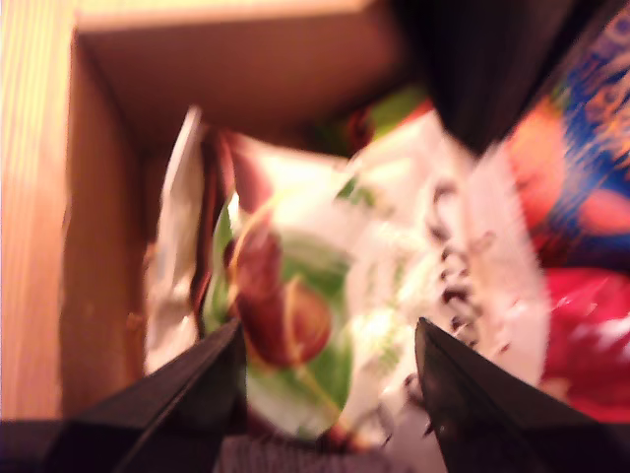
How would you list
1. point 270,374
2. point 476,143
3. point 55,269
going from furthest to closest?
point 55,269, point 270,374, point 476,143

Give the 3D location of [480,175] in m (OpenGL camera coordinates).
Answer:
(0.054, 0.021, -0.151)

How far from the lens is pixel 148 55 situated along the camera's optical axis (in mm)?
146

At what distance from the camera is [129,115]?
0.558 feet

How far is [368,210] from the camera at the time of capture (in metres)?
0.142

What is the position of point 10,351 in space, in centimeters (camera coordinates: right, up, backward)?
(-11.3, -4.1, -16.1)

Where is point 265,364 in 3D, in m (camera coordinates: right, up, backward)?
(-0.017, -0.038, -0.134)

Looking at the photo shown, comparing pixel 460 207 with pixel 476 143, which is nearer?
pixel 476 143

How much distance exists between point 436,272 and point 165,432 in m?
0.090

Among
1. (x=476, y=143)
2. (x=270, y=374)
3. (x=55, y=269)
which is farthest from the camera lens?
(x=55, y=269)

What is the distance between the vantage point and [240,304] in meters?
0.134

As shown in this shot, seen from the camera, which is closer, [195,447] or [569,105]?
[195,447]

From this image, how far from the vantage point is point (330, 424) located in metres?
0.134

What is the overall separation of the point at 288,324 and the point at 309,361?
0.013 meters

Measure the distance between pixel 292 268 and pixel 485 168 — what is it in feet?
0.245

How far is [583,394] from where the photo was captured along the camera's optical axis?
0.414 ft

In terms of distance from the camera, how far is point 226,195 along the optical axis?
142 millimetres

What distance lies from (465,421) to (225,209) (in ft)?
0.293

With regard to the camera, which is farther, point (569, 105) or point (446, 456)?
point (569, 105)

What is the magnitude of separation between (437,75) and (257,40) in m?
0.094

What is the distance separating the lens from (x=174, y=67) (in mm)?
152

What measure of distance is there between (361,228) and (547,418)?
0.253 feet

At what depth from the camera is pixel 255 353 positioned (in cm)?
13.4
